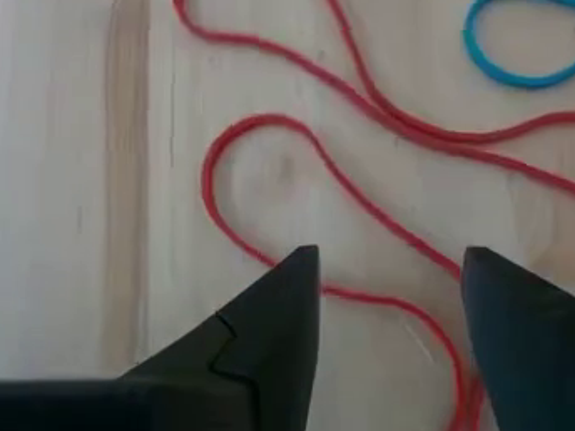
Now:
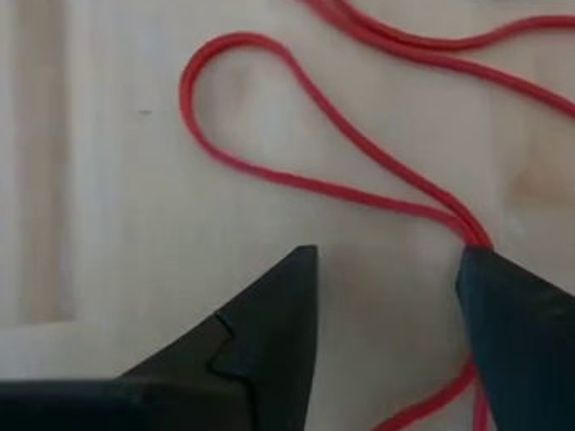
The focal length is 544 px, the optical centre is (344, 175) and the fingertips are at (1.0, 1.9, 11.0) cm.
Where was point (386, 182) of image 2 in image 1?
[413, 261]
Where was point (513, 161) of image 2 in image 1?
[535, 242]
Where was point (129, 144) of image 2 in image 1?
[196, 223]
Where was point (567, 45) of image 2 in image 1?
out of view
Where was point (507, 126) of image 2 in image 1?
[529, 212]
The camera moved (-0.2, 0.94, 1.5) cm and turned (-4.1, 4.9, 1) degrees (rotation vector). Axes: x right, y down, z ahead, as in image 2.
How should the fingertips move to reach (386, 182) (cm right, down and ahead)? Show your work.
Same point in image 1: (413, 261)
Lens distortion: small
Corrected for the turn = (413, 261) rotated by (4.1, -4.9, -1) degrees = (367, 220)
Disparity in y = 220 - 182 = 38 px
Pixels from centre = 220 - 175 = 45 px
Depth = (focal length * move down - pixels from centre * move ahead) / disparity = (544 * 0.94 - 45 * 1.5) / 38 = (511.36 - 67.5) / 38 = 443.86 / 38 = 11.7 cm
Right of the camera = (x - centre x) * depth / focal length = (386 - 344) * 11.7 / 544 = 0.9 cm
Down from the camera = (y - centre y) * depth / focal length = (182 - 175) * 11.7 / 544 = 0.2 cm
From the fingertips = (right, down, depth) - fingertips = (0.9, 0.2, 11.7) - (1.0, 1.9, 11.0) = (-0.1, -1.7, 0.7) cm
Between the fingers? maybe
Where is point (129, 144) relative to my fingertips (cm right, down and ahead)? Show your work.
Same point in image 1: (196, 223)
Lens distortion: small
Corrected for the turn = (196, 223) rotated by (4.1, -4.9, -1) degrees = (146, 188)
Disparity in y = 188 - 144 = 44 px
Pixels from centre = 188 - 175 = 13 px
Depth = (focal length * move down - pixels from centre * move ahead) / disparity = (544 * 0.94 - 13 * 1.5) / 44 = (511.36 - 19.5) / 44 = 491.86 / 44 = 11.2 cm
Right of the camera = (x - centre x) * depth / focal length = (129 - 344) * 11.2 / 544 = -4.4 cm
Down from the camera = (y - centre y) * depth / focal length = (144 - 175) * 11.2 / 544 = -0.6 cm
From the fingertips = (right, down, depth) - fingertips = (-4.4, -0.6, 11.2) - (1.0, 1.9, 11.0) = (-5.4, -2.5, 0.2) cm
Between the fingers? no
